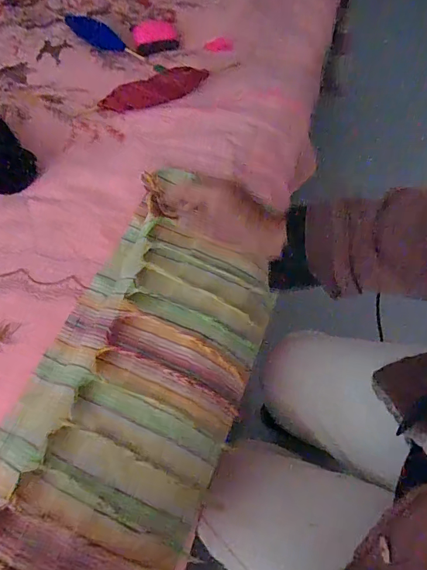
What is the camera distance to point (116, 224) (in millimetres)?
547

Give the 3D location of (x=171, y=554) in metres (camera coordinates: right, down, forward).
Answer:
(-0.038, 0.247, 0.362)

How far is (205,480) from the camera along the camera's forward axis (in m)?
0.397

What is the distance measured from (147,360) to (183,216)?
0.200m

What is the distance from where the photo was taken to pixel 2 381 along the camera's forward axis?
0.428 metres

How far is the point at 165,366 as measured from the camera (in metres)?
0.427

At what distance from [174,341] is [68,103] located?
1.697ft

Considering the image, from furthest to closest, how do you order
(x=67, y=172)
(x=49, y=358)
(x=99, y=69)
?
(x=99, y=69), (x=67, y=172), (x=49, y=358)

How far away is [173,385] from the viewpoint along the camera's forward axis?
0.420 meters

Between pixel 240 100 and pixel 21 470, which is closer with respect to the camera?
pixel 21 470

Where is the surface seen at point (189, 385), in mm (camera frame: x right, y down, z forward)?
(-25, 108, 424)

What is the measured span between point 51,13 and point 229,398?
0.918 metres

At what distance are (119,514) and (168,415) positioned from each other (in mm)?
97

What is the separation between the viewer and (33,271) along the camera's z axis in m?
0.505

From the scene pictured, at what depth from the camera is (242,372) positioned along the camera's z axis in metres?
0.457

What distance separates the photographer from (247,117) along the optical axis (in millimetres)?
656

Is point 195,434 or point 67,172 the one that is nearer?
point 195,434

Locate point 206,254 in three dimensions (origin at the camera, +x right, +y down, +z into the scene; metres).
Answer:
(-0.009, -0.039, 0.505)

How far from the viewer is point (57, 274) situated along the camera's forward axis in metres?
0.501

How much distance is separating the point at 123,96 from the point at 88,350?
453mm

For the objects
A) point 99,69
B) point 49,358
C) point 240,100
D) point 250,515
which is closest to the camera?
point 250,515

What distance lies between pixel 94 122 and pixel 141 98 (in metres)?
0.088
